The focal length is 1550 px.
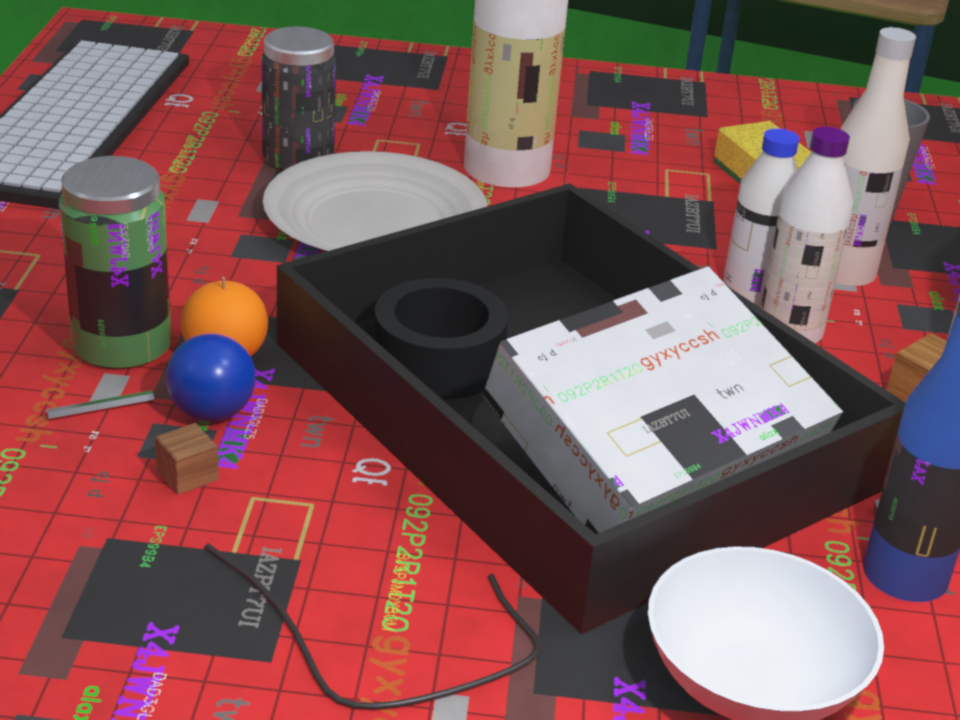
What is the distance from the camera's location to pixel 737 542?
1.073 metres

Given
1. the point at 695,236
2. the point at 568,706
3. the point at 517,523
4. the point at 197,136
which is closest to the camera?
the point at 568,706

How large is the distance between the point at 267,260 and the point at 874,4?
160.1 centimetres

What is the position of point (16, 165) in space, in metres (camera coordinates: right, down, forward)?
(-0.441, -0.185, 1.473)

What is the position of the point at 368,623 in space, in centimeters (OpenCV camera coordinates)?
(-7.3, 17.1, 100.7)

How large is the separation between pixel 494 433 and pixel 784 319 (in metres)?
0.303

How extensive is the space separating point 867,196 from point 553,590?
1.775 feet

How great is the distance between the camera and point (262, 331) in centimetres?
122.7

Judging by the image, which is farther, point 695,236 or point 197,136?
point 197,136

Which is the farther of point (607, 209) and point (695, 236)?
point (695, 236)

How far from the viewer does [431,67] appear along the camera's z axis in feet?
5.815

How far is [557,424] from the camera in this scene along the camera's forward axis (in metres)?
1.060

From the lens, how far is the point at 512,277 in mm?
1384

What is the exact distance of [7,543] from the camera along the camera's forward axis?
3.439ft

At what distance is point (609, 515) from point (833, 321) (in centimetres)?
41.7

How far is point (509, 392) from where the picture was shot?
3.605ft

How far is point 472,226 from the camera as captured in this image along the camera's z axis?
1329 mm

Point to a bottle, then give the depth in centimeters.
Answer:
[759, 214], 132.8 centimeters
